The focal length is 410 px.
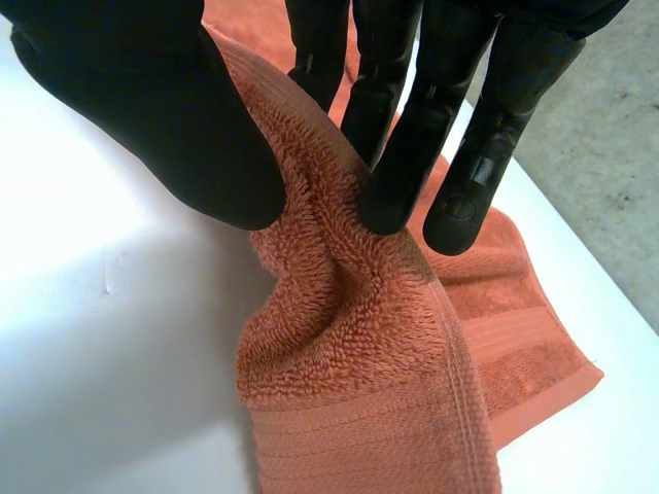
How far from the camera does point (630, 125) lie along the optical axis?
53.0 cm

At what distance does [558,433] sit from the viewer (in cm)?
30.9

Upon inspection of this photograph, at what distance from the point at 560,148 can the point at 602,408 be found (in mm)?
378

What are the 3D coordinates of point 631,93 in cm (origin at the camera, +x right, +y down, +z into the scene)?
(40.0, -19.7, 52.5)

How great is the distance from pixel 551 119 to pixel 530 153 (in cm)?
5.4

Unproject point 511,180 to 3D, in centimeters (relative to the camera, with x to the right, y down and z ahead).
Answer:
(25.8, -8.8, 56.3)

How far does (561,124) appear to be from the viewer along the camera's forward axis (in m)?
0.583

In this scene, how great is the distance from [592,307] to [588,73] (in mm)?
322

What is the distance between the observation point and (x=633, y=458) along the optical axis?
0.340 metres

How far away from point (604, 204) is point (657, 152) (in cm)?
8.5

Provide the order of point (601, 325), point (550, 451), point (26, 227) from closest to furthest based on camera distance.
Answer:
point (26, 227)
point (550, 451)
point (601, 325)

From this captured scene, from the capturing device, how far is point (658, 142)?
20.24 inches

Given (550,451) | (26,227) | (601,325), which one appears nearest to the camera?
(26,227)

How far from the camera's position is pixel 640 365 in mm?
460

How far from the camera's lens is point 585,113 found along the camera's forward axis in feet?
1.844

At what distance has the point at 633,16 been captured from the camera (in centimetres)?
51.3

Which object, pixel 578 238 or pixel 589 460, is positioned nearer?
pixel 589 460

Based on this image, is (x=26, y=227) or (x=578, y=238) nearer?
(x=26, y=227)

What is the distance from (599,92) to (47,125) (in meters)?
0.636

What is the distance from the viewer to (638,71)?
517 millimetres

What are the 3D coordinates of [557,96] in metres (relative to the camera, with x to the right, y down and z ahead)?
(0.336, -0.214, 0.582)

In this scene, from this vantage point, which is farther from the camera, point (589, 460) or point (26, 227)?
point (589, 460)

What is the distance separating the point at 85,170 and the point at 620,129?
62.5cm
